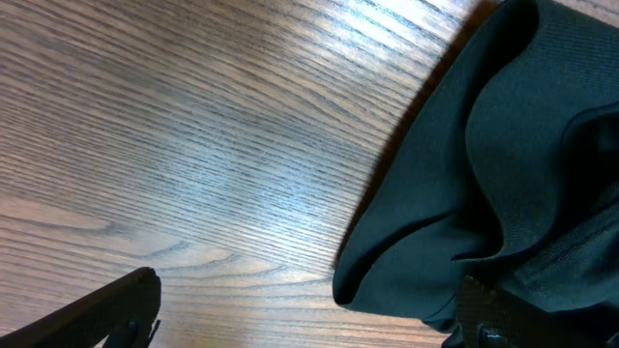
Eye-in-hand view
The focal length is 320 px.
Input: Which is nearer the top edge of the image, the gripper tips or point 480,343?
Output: The gripper tips
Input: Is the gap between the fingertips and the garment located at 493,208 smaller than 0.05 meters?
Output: No
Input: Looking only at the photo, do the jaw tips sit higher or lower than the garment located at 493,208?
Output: Lower
